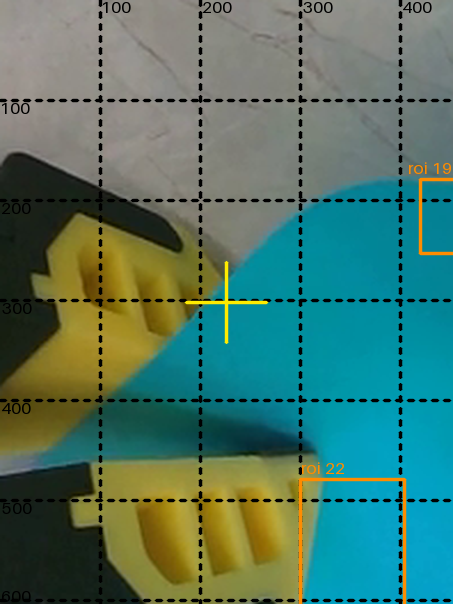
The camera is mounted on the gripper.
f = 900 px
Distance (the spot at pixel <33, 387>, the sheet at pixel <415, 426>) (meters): 0.06
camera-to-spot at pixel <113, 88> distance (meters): 0.16
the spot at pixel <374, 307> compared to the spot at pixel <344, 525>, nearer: spot at pixel <374, 307>
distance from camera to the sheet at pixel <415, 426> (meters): 0.15
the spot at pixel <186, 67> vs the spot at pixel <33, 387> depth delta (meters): 0.02
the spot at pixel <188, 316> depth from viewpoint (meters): 0.15
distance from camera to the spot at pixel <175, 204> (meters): 0.17
